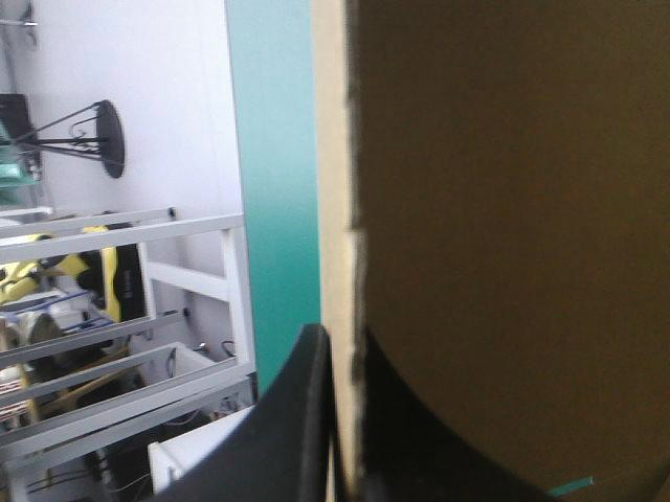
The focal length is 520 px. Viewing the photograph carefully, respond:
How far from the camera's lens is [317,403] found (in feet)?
0.272

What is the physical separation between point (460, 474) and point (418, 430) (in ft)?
0.039

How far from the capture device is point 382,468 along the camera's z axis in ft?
0.212

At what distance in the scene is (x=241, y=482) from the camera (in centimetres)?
6.2

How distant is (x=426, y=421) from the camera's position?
77 millimetres

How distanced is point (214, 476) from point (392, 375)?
0.037 meters

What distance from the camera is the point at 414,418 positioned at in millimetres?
77

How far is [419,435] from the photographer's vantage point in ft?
0.238

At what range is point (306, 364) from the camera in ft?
0.311

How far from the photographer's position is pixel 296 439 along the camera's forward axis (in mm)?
72

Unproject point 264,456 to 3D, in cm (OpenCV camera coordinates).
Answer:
(-0.9, 3.0, 6.8)

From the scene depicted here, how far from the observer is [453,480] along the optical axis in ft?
0.201

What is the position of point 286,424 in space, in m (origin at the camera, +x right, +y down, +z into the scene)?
(-0.007, 0.029, 0.077)

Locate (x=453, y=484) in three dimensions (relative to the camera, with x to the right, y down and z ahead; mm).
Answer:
(14, 30, 60)

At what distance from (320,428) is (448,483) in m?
0.023

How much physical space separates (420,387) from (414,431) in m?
0.087
